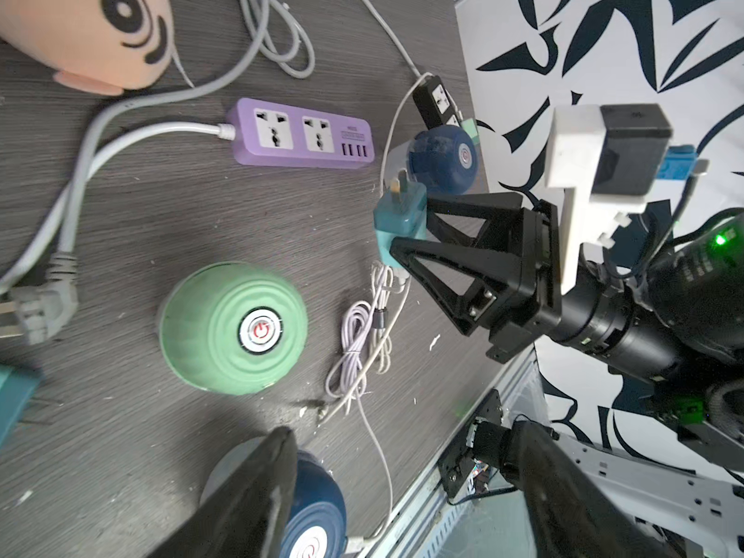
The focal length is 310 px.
1. From the camera's perspective, should a hand pushing the mint green grinder sideways toward the gripper start on its right or left side?
Left
2. In a sideways sweep starting at the far left edge of the camera view, does the gripper line up with the mint green grinder after or before its current spot?
Before
